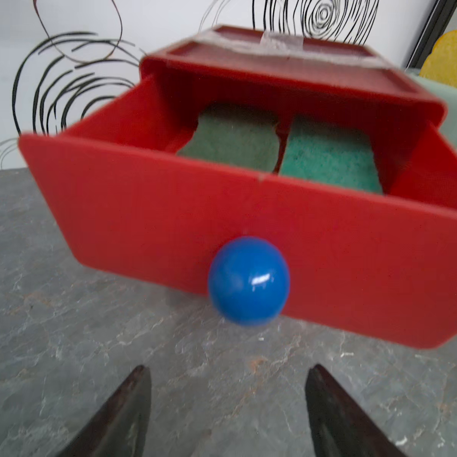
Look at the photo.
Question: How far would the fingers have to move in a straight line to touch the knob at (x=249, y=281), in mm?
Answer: About 36 millimeters from the knob at (x=249, y=281).

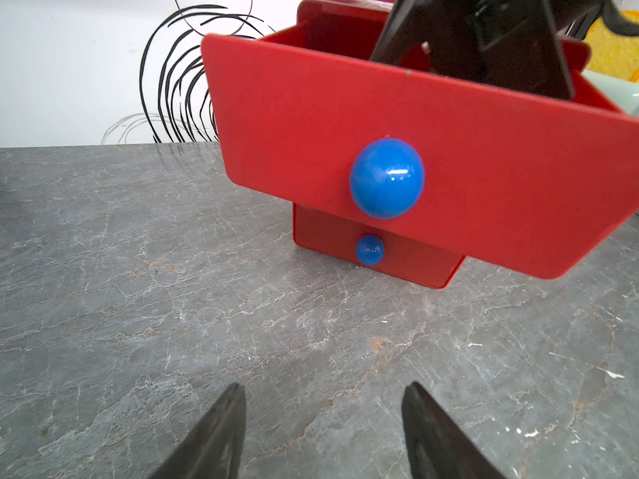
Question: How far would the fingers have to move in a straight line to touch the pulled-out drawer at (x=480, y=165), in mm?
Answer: About 100 millimeters from the pulled-out drawer at (x=480, y=165).

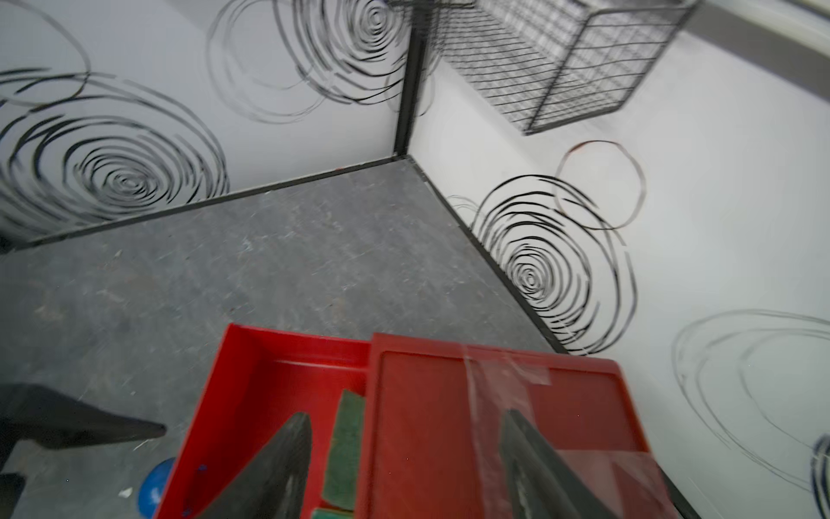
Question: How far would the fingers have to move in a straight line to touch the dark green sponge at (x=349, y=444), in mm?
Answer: About 149 millimeters from the dark green sponge at (x=349, y=444).

